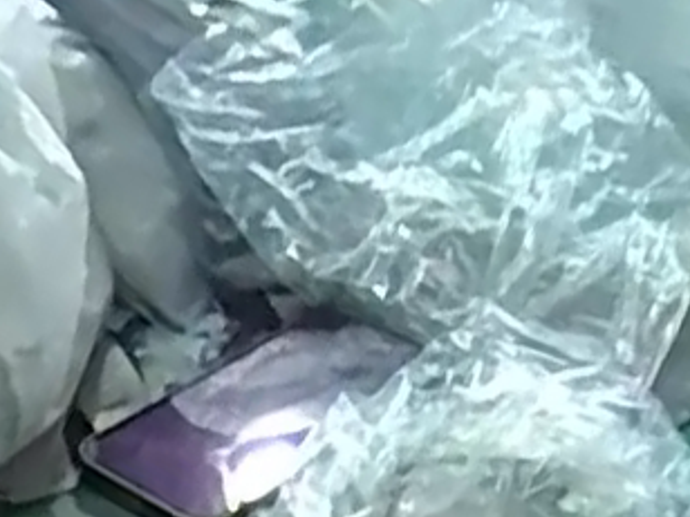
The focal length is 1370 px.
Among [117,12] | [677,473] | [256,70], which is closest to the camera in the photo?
[677,473]

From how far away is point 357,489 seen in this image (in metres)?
0.467

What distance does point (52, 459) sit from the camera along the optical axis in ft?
1.653

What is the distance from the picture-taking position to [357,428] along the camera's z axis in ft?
1.595

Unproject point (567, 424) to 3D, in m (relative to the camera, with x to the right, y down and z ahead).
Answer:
(0.077, 0.057, 0.470)

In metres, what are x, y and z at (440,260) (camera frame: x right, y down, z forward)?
(0.043, 0.001, 0.612)

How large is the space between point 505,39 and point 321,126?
4.04 inches

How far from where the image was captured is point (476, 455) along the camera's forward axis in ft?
1.568

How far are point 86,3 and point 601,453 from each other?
14.23 inches

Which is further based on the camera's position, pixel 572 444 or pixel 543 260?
pixel 543 260

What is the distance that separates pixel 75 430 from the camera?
0.528 metres

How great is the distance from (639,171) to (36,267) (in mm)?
322

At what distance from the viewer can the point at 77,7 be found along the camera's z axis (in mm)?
683

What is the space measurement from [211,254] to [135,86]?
90 mm

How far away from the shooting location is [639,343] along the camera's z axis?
1.973ft

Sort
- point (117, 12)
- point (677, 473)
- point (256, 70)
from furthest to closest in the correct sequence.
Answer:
point (117, 12) → point (256, 70) → point (677, 473)

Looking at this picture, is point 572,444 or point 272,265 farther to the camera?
point 272,265

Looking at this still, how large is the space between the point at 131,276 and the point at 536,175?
0.210m

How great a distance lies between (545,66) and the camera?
26.70 inches

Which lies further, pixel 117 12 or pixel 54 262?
pixel 117 12

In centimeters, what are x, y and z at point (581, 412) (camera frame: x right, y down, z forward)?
(8.2, 5.4, 47.0)

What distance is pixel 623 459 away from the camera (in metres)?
0.463

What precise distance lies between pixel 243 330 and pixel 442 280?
9.2 centimetres
